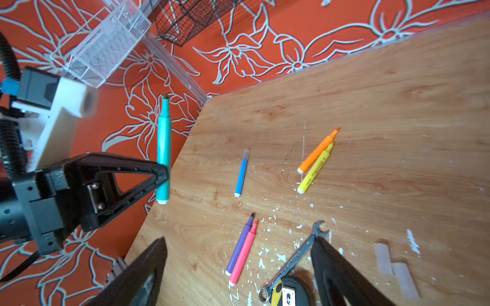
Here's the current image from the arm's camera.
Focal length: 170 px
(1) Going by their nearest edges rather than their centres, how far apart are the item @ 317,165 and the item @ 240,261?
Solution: 10.7 cm
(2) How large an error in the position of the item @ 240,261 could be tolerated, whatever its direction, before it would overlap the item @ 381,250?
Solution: 20.0 cm
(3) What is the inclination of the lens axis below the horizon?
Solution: 42°
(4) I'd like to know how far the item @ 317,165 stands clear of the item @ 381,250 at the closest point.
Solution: 12.6 cm
